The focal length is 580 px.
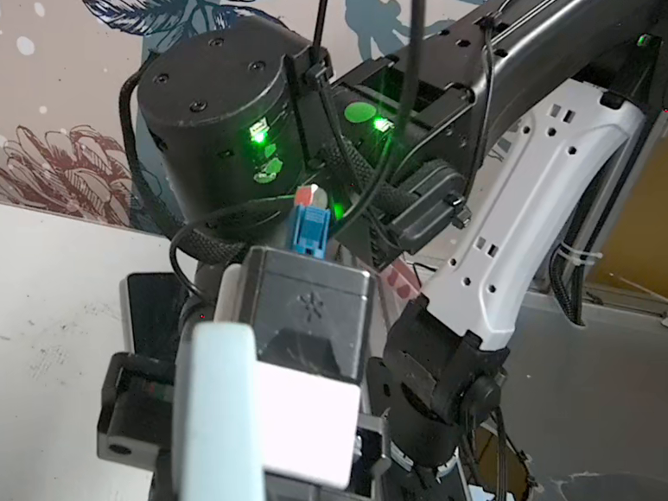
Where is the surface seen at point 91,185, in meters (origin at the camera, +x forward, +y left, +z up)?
(0.773, 0.345, 0.086)

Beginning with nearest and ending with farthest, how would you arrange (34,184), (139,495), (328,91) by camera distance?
(328,91)
(139,495)
(34,184)

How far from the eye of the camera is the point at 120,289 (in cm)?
65.0

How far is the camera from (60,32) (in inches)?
25.58

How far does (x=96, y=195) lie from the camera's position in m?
0.78

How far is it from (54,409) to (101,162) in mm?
357

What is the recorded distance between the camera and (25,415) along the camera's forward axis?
1.605 feet

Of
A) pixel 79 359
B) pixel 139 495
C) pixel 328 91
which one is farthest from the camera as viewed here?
pixel 79 359

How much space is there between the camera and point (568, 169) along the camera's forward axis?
45.5 centimetres

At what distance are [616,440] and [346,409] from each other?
0.64 metres

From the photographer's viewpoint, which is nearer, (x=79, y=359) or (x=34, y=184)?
(x=79, y=359)

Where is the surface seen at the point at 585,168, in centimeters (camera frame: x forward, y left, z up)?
(45.4, -17.0, 5.8)

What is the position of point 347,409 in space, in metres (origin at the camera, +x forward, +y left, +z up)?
(0.135, -0.001, -0.032)

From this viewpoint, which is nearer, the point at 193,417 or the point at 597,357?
the point at 193,417

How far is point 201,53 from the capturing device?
0.744 feet

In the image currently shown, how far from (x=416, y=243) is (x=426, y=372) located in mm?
242

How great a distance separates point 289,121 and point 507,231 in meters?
0.29

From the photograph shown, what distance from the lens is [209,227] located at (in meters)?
0.24

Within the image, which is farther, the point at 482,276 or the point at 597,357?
the point at 597,357

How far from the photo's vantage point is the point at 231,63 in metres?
0.22

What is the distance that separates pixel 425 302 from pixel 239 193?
31.1 cm

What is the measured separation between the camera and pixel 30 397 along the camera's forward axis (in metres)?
0.51

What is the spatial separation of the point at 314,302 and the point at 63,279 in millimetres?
589
